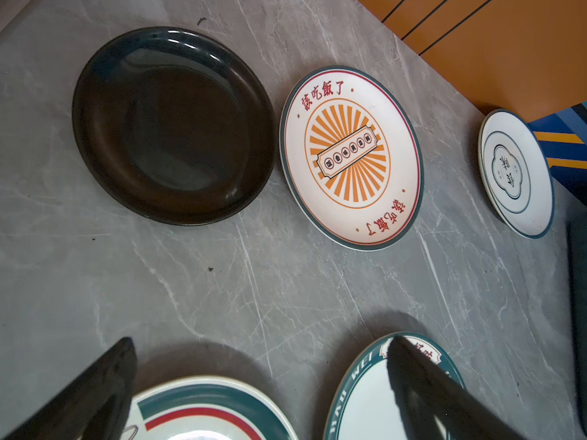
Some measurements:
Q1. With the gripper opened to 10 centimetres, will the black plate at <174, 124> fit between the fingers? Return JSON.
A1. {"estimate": false}

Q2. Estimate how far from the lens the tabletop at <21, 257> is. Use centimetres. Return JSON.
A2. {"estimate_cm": 16.4}

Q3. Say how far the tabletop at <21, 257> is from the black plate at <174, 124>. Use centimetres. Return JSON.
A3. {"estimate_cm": 12.9}

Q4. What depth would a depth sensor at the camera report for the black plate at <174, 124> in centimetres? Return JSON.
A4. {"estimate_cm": 20.5}

